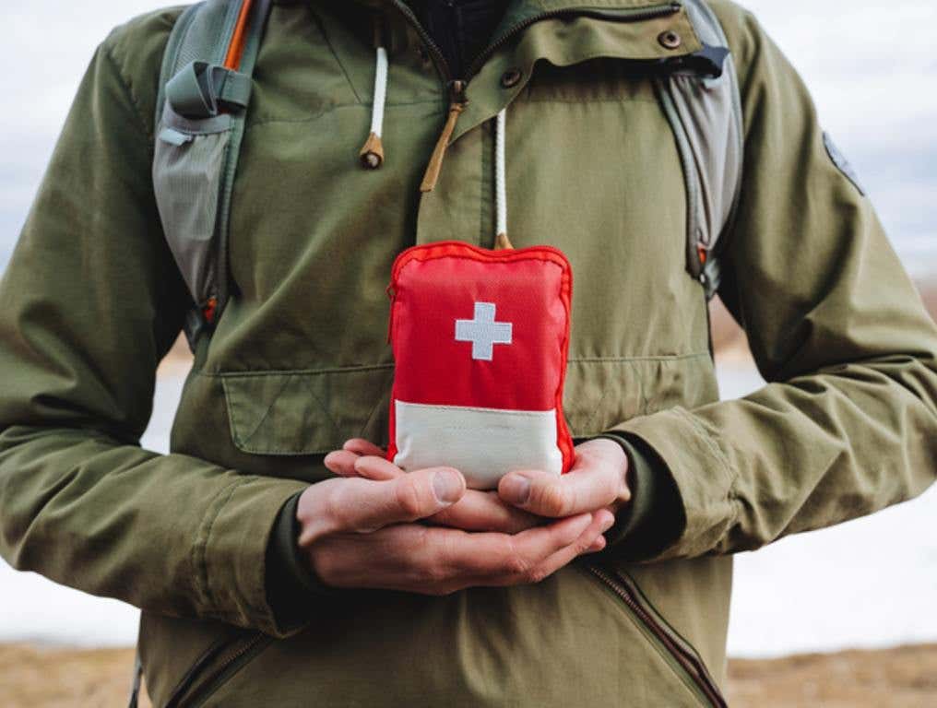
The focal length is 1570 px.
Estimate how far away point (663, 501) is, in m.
0.965
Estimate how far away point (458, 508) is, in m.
0.883
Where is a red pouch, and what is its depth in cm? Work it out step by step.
Position in the image: (479, 359)
Edge pixels: (477, 247), (480, 487)
Size in pixels = sqrt((480 - 477)**2 + (487 - 247)**2) = 240 px
Physical size ~ 13.4 cm
Depth = focal length * physical size / size in pixels = 1570 * 13.4 / 240 = 87.7 cm
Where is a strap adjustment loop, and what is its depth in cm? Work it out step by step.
Position in the image: (207, 90)
Edge pixels: (166, 93), (250, 87)
Size in pixels = sqrt((250 - 166)**2 + (93 - 87)**2) = 84 px
Physical size ~ 5.5 cm
Depth = focal length * physical size / size in pixels = 1570 * 5.5 / 84 = 102.8 cm
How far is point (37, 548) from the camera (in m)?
1.036
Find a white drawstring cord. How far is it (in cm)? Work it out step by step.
Position in the image: (501, 181)
Edge pixels: (501, 110), (501, 246)
Size in pixels = 246 - 110 = 136 px
Physical size ~ 8.6 cm
Depth = focal length * physical size / size in pixels = 1570 * 8.6 / 136 = 99.3 cm
